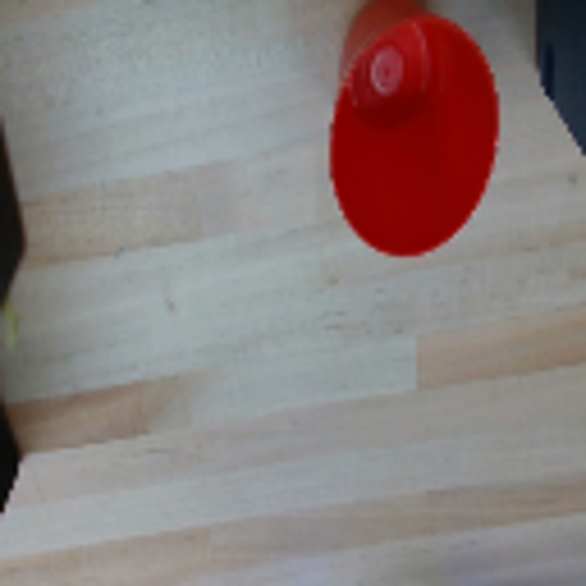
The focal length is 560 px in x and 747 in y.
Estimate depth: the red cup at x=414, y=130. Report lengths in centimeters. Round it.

33 centimeters

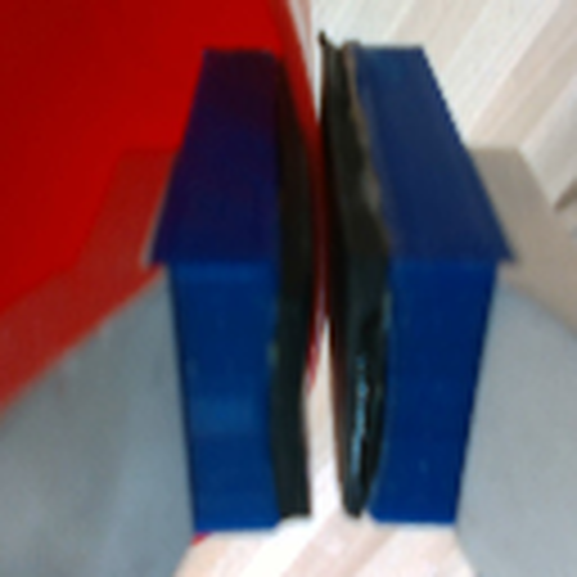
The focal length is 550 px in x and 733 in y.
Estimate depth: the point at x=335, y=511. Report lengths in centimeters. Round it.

39 centimeters

